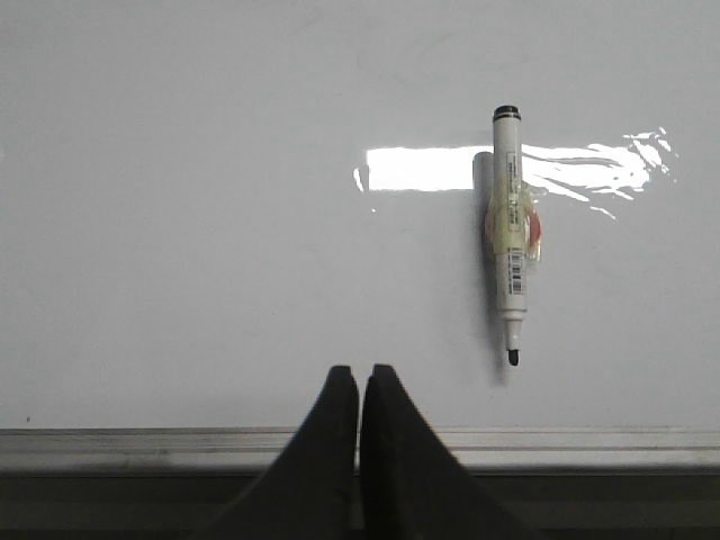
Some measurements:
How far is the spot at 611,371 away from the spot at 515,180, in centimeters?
They're about 11.2 cm apart.
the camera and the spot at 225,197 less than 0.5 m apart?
Yes.
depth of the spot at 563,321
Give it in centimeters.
30.1 cm or so.
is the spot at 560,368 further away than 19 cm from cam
Yes.
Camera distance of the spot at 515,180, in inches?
Looks like 11.6 in.
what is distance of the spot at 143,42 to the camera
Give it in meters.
Looks like 0.344 m.
